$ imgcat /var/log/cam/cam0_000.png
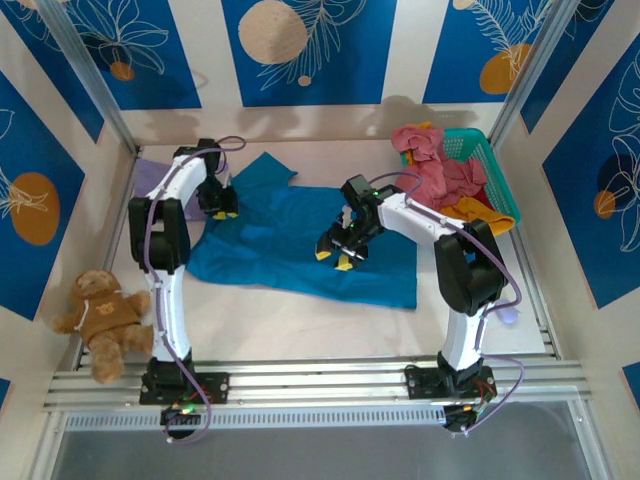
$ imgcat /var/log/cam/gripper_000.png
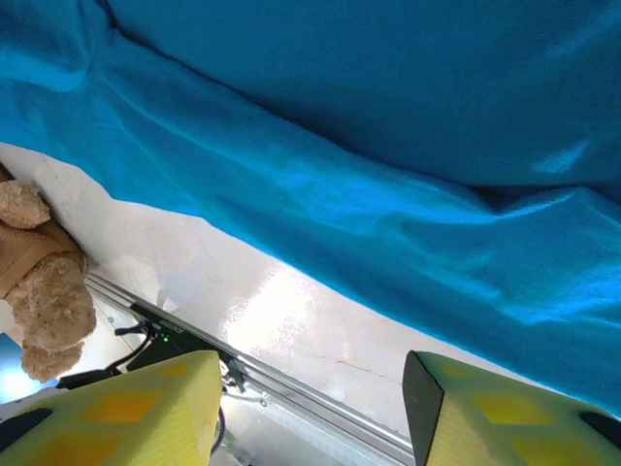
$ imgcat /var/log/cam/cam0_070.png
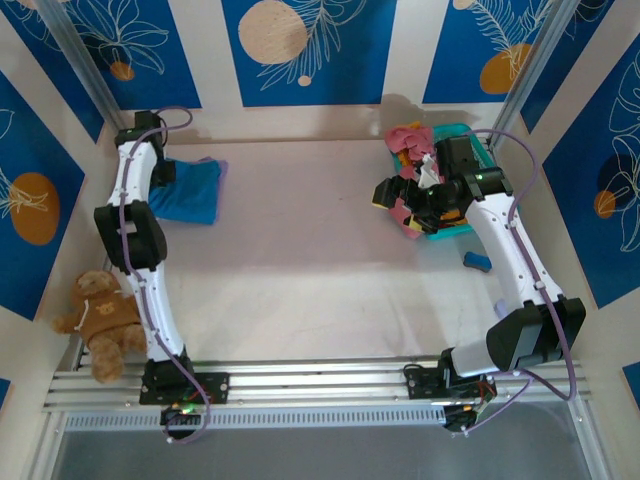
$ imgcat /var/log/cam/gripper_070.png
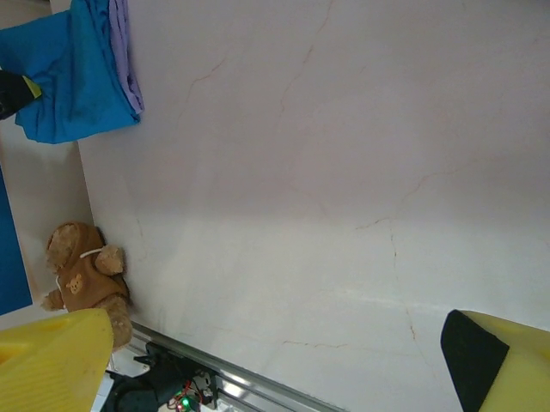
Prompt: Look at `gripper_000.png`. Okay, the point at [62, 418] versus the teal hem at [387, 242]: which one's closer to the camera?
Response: The point at [62, 418]

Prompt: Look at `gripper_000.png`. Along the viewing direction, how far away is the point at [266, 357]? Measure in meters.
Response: 0.345 meters

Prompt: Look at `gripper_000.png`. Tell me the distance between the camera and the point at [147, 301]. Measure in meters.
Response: 0.471 meters

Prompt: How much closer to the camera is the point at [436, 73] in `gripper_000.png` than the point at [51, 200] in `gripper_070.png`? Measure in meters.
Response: 0.618 meters

